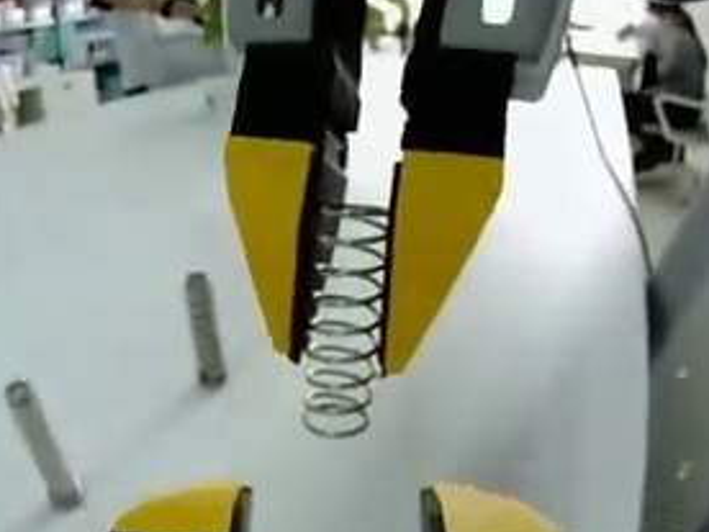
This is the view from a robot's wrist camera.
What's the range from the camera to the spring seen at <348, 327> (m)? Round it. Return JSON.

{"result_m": 0.12}

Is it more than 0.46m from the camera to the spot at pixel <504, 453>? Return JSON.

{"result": false}

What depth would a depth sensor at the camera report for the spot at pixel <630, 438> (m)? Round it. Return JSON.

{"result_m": 0.21}

